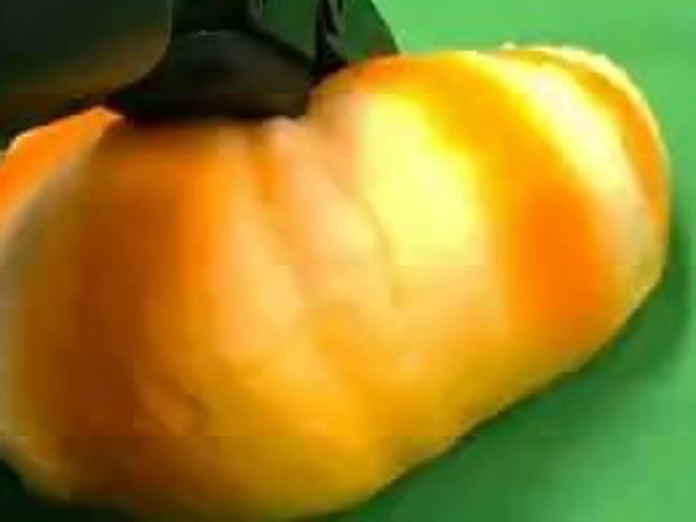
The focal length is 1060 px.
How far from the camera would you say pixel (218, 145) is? 12.5 centimeters.
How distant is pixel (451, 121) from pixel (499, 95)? 0.9 centimeters.
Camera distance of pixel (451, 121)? 13.3 centimeters.
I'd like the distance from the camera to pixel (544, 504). 13.6 centimeters.
